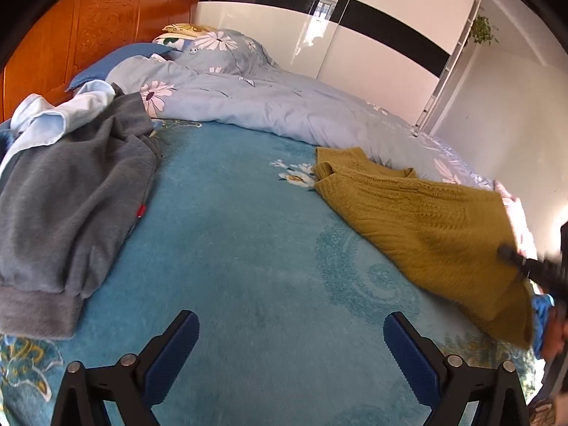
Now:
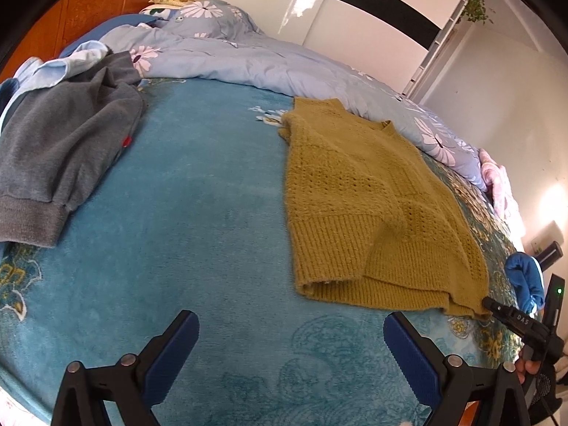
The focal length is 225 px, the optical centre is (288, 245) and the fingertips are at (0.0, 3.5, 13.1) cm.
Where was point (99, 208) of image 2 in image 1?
[117, 295]
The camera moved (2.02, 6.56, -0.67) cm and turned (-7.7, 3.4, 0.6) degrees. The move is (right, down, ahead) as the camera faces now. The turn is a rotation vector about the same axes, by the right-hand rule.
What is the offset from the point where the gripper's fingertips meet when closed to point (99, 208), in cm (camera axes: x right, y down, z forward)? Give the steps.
In image 1: (117, 295)
Lens distortion: too large to triangulate
Estimated depth ≈ 16.7 cm
Right of the camera ≈ -19.4 cm
Down from the camera ≈ -3.8 cm
Offset = (right, down, depth) − fingertips = (-19.4, -3.8, 16.7) − (0.0, 3.5, 13.1) = (-19.4, -7.3, 3.6) cm
Between the fingers? no
